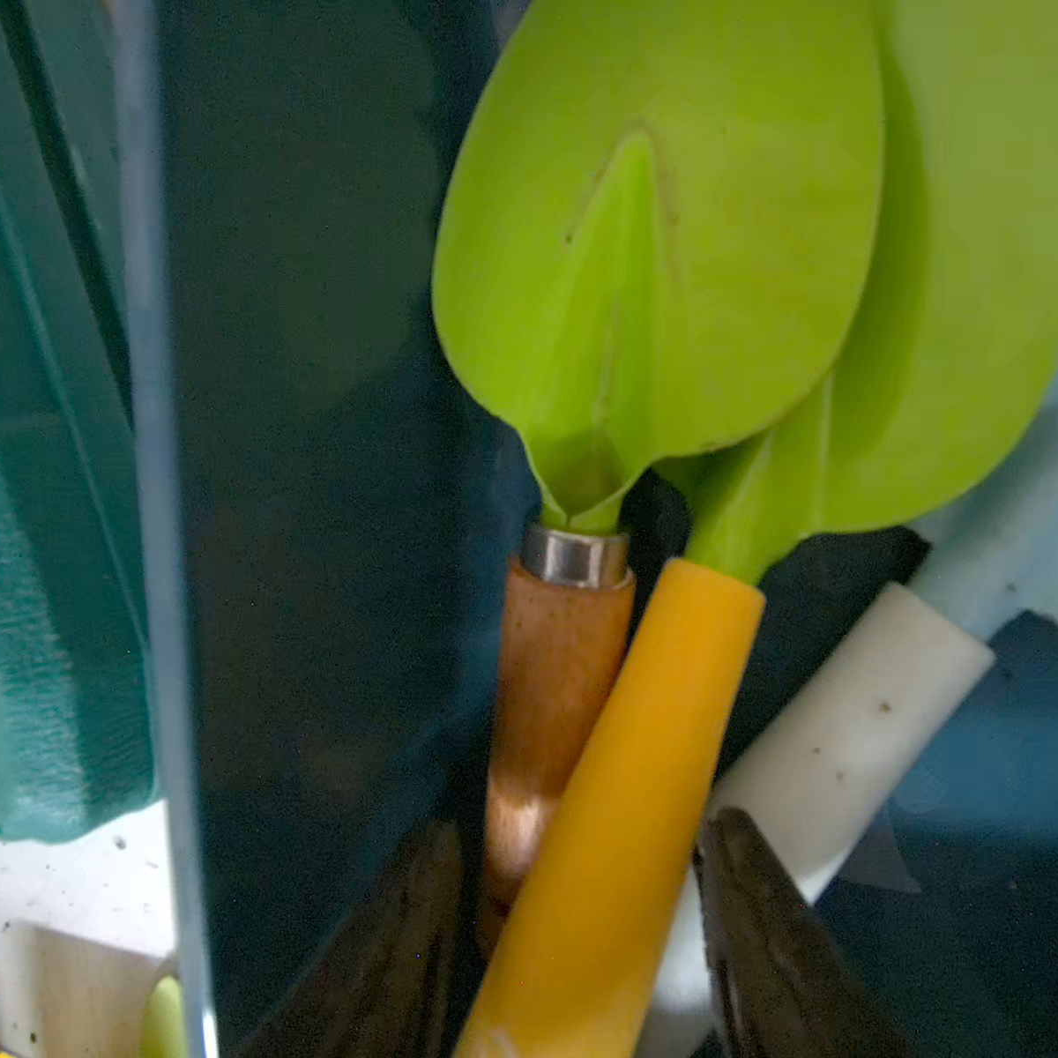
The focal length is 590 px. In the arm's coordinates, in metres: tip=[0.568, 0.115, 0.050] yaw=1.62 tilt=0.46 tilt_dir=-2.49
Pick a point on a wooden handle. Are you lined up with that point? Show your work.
Wooden handle: at (562, 626)
Spot straight below the gripper: (570, 855)
Error right in the image ≈ -0.001 m
Error up in the image ≈ 0.035 m
Image right, in the arm's axes = (cos(yaw), sin(yaw)) = (cos(1.62), sin(1.62)) = (-0.049, 0.999)
Image up, in the arm's axes = (-sin(yaw), cos(yaw)) = (-0.999, -0.049)
Move = error right × image right + error up × image up = -0.001 × (-0.049, 0.999) + 0.035 × (-0.999, -0.049) = (-0.035, -0.003) m
New position = tip + move = (0.568, 0.115) + (-0.035, -0.003) = (0.533, 0.112) m
Distance to move = √((-0.035)² + (-0.003)²) = 0.035 m
Lined up (within 0.02 m)? 0.035 ≥ 0.02, so no
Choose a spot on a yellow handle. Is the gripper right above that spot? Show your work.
Yellow handle: at (568, 979)
Spot straight below the gripper: (570, 855)
Error right in the image ≈ 0.004 m
Error up in the image ≈ -0.008 m
Image right, in the arm's axes = (cos(yaw), sin(yaw)) = (cos(1.62), sin(1.62)) = (-0.049, 0.999)
Image up, in the arm's axes = (-sin(yaw), cos(yaw)) = (-0.999, -0.049)
Move = error right × image right + error up × image up = 0.004 × (-0.049, 0.999) + (-0.008) × (-0.999, -0.049) = (0.008, 0.004) m
New position = tip + move = (0.568, 0.115) + (0.008, 0.004) = (0.576, 0.119) m
Distance to move = √(0.008² + 0.004²) = 0.009 m
Lined up (within 0.02 m)? 0.009 < 0.02, so yes
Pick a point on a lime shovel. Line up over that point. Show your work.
Lime shovel: at (668, 185)
Spot straight below the gripper: (570, 855)
Error right in the image ≈ 0.014 m
Error up in the image ≈ 0.096 m
Image right, in the arm's axes = (cos(yaw), sin(yaw)) = (cos(1.62), sin(1.62)) = (-0.049, 0.999)
Image up, in the arm's axes = (-sin(yaw), cos(yaw)) = (-0.999, -0.049)
Move = error right × image right + error up × image up = 0.014 × (-0.049, 0.999) + 0.096 × (-0.999, -0.049) = (-0.097, 0.009) m
New position = tip + move = (0.568, 0.115) + (-0.097, 0.009) = (0.471, 0.124) m
Distance to move = √((-0.097)² + 0.009²) = 0.097 m
Already lined up (within 0.02 m)? 0.097 ≥ 0.02, so no
